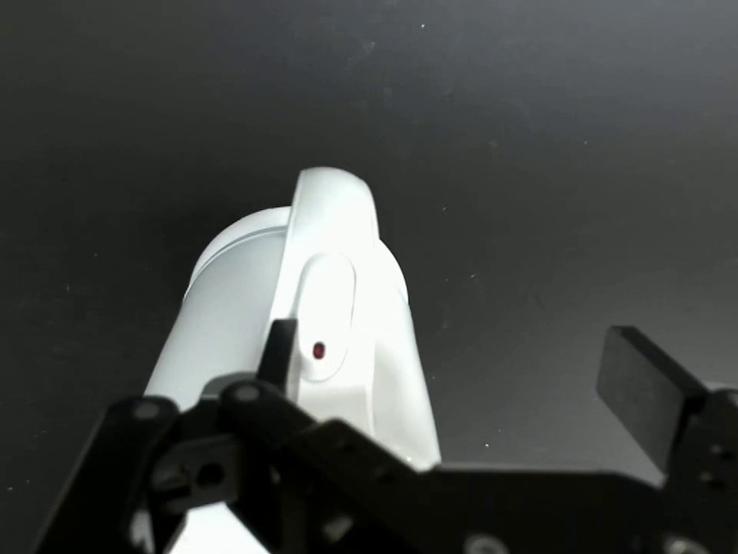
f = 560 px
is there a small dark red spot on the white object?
yes, there's a small dark red spot on its oval panel.
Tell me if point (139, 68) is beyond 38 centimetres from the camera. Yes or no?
no
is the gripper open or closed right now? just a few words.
open, fingers wide apart
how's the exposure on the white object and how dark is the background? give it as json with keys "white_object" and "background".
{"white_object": "very bright, washed out in places", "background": "dark"}
